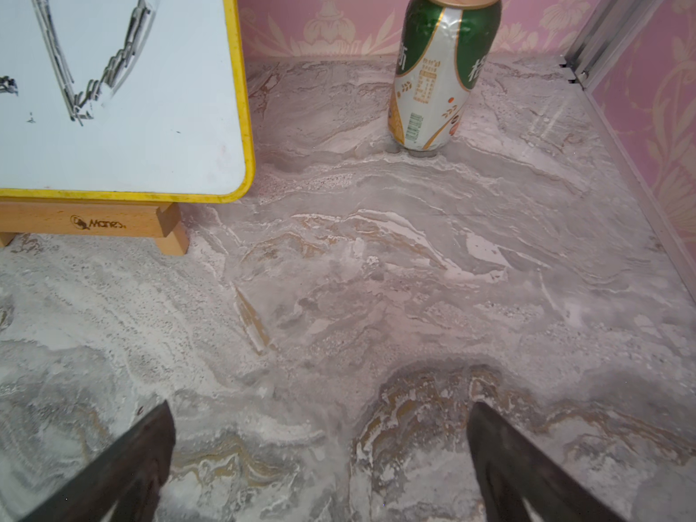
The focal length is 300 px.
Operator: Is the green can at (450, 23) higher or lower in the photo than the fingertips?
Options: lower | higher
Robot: higher
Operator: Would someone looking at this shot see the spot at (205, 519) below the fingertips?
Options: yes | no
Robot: yes
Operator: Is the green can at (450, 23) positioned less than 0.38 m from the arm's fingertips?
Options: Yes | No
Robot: Yes
